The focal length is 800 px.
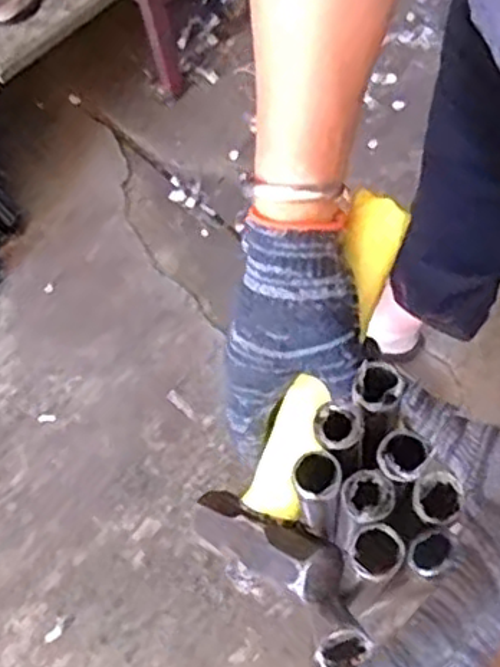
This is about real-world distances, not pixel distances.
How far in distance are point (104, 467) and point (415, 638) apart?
97.5cm

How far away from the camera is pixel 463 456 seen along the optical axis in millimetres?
350

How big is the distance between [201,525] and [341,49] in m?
0.281

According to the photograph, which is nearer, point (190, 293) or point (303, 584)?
point (303, 584)

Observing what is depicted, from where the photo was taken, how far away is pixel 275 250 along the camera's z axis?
1.386 feet

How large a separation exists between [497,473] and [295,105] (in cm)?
20.0

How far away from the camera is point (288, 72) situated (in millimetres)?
398

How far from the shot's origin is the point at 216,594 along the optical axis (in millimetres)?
1145

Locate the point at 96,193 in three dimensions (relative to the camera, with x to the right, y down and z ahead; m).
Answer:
(-0.254, -0.232, 1.401)

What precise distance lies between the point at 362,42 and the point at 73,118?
110.3 cm

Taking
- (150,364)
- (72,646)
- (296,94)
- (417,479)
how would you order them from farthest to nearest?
1. (150,364)
2. (72,646)
3. (296,94)
4. (417,479)

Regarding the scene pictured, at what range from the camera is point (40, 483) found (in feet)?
4.039

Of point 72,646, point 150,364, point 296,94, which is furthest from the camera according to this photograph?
point 150,364

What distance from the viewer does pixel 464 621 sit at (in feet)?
1.017

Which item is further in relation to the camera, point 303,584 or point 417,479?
point 303,584

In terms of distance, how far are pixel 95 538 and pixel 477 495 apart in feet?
3.103

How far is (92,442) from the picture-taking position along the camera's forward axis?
1.249 m

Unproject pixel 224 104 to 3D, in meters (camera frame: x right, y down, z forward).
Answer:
(-0.039, -0.390, 1.428)

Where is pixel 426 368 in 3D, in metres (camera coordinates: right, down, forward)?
(0.280, 0.057, 1.248)

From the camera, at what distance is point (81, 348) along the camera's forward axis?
130.0 cm

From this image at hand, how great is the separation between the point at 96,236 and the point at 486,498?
3.669 feet

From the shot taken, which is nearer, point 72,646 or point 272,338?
point 272,338

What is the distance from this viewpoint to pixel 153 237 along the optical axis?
4.370 ft
